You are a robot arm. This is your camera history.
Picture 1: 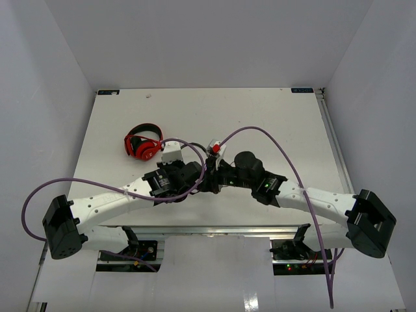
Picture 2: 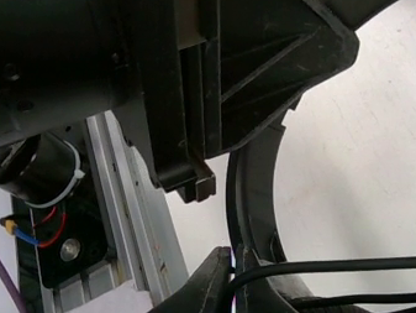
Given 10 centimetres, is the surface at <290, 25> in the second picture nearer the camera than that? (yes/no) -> no
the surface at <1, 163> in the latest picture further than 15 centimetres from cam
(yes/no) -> yes
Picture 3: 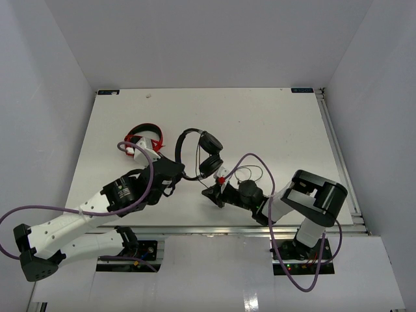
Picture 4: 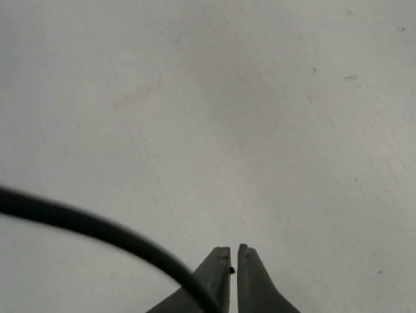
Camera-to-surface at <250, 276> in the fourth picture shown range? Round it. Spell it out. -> eleven centimetres
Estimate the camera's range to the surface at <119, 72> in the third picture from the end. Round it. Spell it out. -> twelve centimetres
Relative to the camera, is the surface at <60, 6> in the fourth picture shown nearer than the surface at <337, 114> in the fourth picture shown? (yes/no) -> no
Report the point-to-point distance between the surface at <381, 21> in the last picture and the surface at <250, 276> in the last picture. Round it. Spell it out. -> twenty centimetres
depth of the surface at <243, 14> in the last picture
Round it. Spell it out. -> twenty-nine centimetres
